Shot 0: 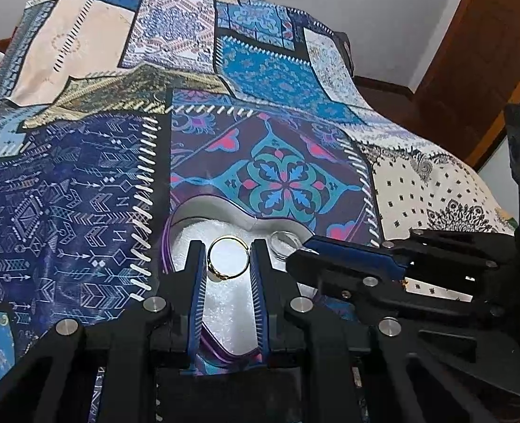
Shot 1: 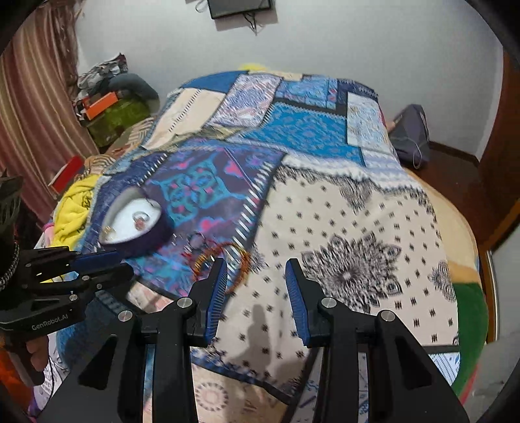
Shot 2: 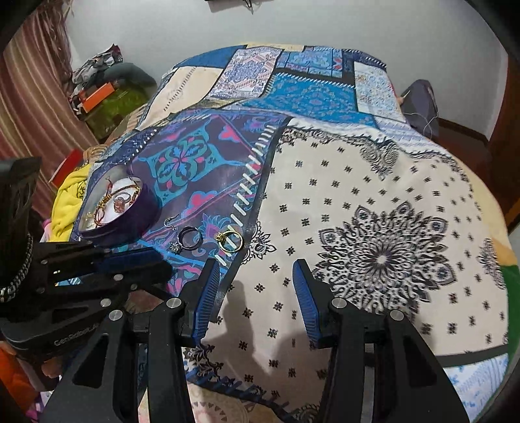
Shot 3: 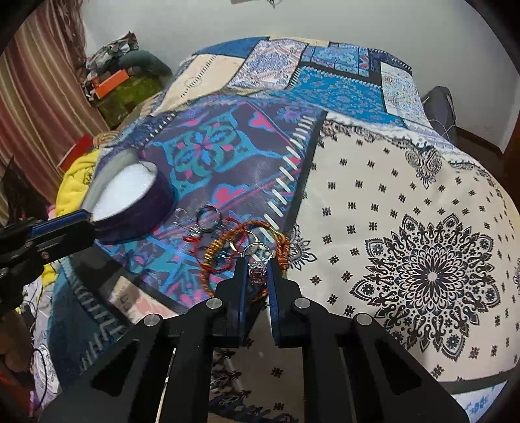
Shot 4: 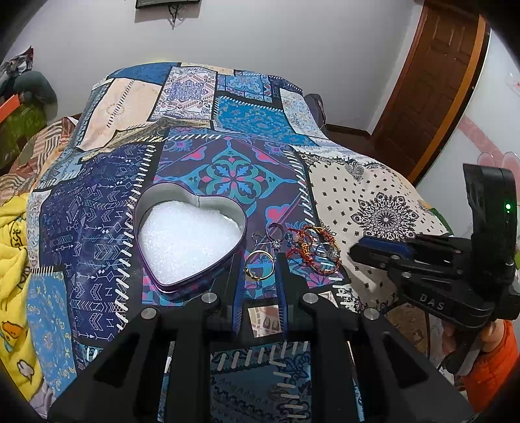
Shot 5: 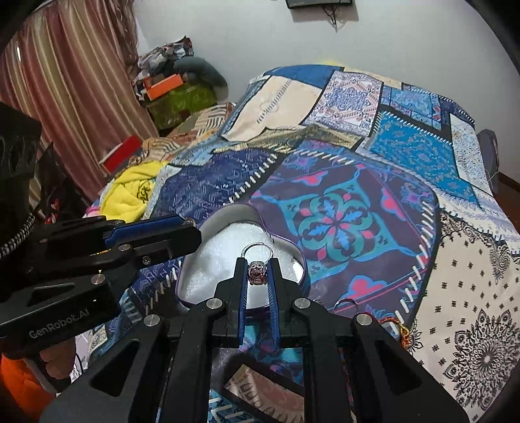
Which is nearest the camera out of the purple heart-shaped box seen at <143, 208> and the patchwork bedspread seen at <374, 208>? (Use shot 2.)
patchwork bedspread
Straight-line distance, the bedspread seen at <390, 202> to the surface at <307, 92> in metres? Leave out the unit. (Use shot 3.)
0.350
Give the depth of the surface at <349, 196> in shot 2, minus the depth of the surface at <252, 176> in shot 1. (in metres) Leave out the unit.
-0.102
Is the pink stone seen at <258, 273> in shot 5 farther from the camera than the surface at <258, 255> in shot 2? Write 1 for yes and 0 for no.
0
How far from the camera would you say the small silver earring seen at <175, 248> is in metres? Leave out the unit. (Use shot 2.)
0.174
